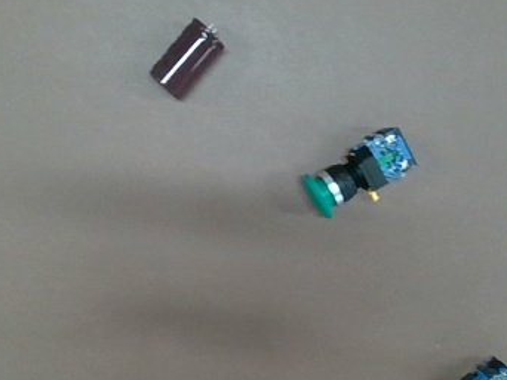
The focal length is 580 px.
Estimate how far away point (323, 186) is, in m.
0.43
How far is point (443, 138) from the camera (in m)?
0.45
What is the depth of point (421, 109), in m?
0.44
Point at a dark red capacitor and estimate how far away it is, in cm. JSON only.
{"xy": [196, 49], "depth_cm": 40.5}
